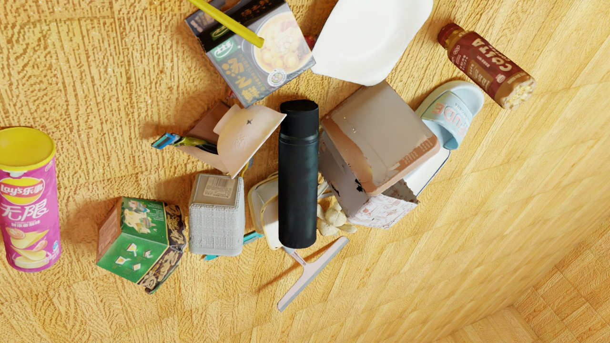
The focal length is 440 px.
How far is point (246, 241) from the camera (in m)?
0.903
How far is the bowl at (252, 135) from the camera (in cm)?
60.9
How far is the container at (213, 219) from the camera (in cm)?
72.3
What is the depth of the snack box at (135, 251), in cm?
69.3
